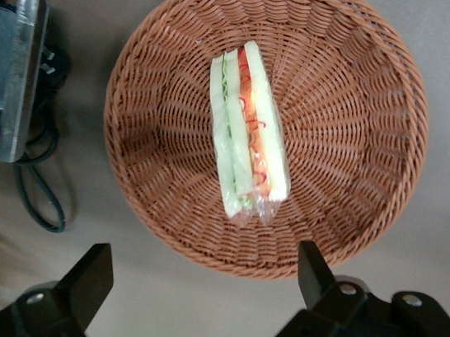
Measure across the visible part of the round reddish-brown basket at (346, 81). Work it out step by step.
True span ≈ 29.0 cm
Opposite edges: (111, 164), (421, 79)
Apparent span = sqrt((421 - 111)^2 + (164 - 79)^2) = 321 px
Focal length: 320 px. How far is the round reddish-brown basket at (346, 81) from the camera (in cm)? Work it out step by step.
Distance from the camera = focal length * true span / apparent span = 320 * 29.0 / 321 = 28.9 cm
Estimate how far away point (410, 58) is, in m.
0.25
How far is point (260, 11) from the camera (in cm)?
28.6
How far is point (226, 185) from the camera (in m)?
0.24
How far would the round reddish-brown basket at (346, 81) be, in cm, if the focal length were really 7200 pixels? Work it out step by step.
Distance from the camera = focal length * true span / apparent span = 7200 * 29.0 / 321 = 650.5 cm
